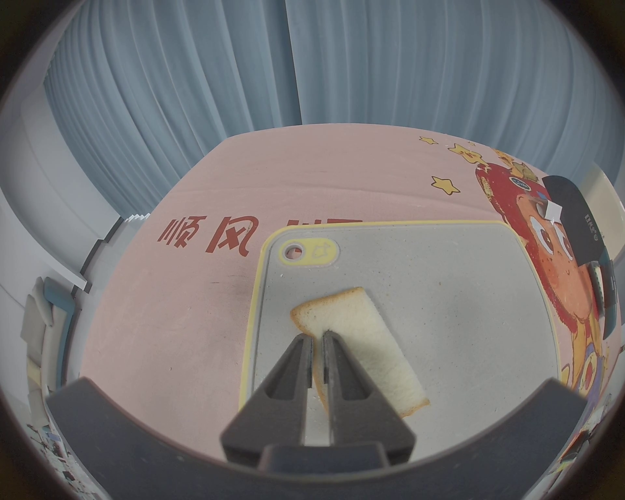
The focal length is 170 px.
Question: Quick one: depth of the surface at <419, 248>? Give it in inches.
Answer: It's 5 inches away.

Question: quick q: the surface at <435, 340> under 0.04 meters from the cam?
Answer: no

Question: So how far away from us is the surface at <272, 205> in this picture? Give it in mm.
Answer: 169 millimeters.

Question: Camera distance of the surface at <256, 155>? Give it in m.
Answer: It's about 0.26 meters away.

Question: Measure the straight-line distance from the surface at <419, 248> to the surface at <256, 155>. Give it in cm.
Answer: roughly 28 centimeters

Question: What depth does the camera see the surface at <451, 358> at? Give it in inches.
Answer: Depth: 3 inches.

